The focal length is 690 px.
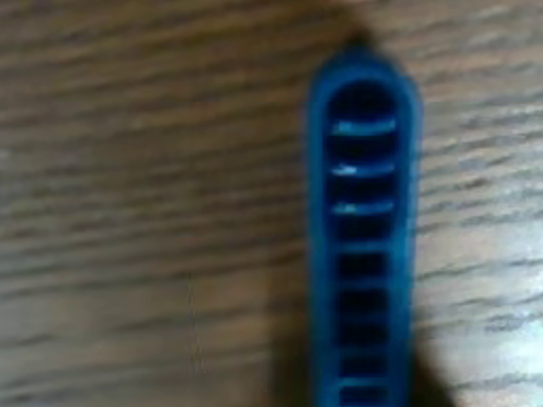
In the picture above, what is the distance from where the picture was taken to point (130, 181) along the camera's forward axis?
3.15 inches

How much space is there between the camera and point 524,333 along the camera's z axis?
0.087 meters

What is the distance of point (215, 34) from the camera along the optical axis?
2.87 inches

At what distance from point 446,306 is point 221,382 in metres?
0.031

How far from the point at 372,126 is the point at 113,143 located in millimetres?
30

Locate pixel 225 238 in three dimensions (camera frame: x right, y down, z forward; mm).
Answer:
(-5, 4, 83)

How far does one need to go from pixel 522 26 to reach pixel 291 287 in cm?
4.0

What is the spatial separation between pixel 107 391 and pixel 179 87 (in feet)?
0.140

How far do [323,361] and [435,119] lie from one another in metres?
0.030

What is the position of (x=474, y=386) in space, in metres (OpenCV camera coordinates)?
(0.027, 0.025, 0.090)

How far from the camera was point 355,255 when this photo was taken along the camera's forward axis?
75mm

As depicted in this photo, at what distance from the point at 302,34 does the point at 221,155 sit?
0.016m

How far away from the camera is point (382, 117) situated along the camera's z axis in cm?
6.6

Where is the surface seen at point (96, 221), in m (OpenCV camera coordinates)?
(-0.020, 0.002, 0.082)

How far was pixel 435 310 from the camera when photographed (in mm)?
86

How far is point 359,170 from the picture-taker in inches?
2.68

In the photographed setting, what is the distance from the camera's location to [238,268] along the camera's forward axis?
0.084 metres

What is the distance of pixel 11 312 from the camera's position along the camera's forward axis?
0.088 meters
